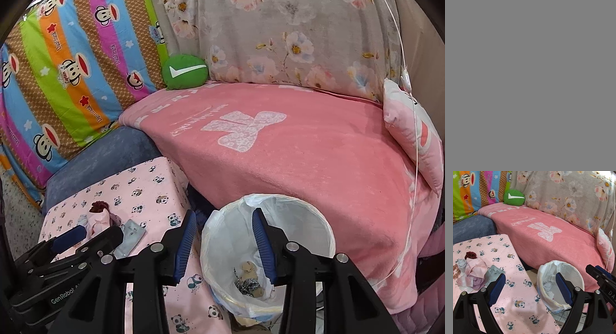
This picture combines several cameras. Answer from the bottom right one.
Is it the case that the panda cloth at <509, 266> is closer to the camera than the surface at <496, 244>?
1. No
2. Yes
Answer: 2. Yes
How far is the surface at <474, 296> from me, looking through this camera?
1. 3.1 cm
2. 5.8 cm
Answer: 2. 5.8 cm
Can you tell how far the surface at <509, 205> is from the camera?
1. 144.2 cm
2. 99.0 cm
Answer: 2. 99.0 cm
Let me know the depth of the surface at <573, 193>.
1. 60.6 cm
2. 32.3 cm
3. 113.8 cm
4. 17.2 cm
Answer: 1. 60.6 cm
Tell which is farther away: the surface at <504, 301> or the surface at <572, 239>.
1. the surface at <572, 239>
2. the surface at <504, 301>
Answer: 1. the surface at <572, 239>
